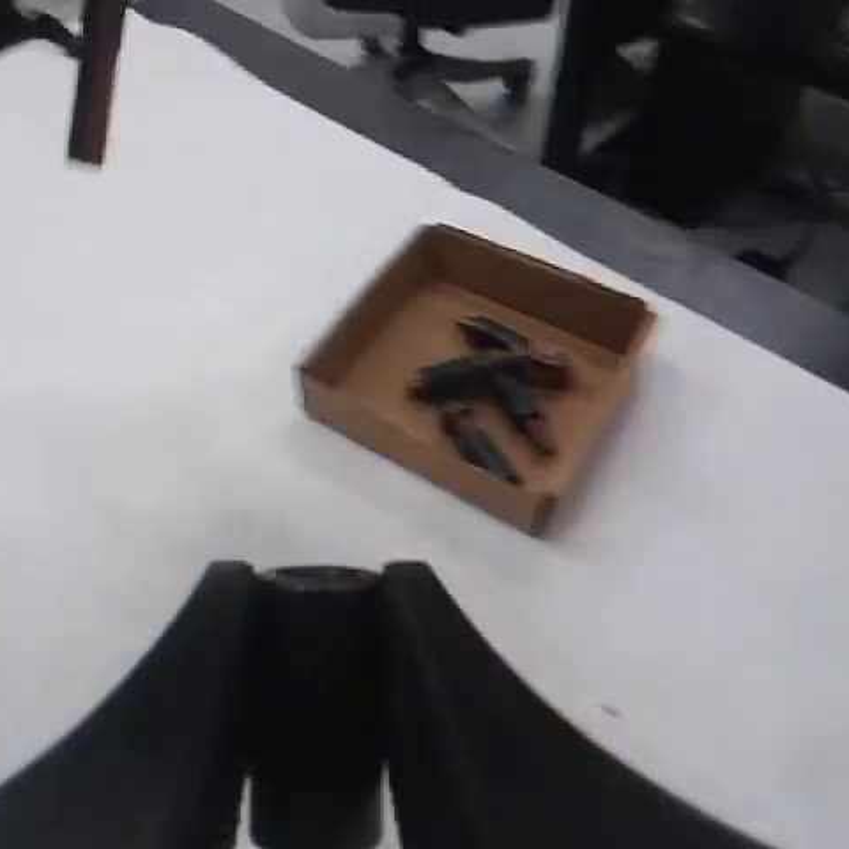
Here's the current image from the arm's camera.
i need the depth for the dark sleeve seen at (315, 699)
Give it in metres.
Roughly 0.103m from the viewpoint.

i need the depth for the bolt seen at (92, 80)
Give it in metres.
Roughly 0.254m from the viewpoint.

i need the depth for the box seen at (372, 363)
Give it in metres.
Roughly 0.534m from the viewpoint.

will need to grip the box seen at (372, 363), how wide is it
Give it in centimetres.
Looks like 16.3cm.

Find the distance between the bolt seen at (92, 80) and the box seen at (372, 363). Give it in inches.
~12.1in

